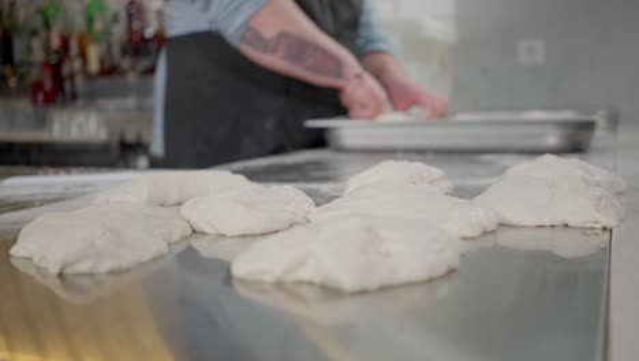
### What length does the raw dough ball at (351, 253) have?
0.26 m.

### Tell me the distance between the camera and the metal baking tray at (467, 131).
1.81 m.

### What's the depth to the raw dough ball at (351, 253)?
1.12 m.

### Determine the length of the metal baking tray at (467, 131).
0.52 m.

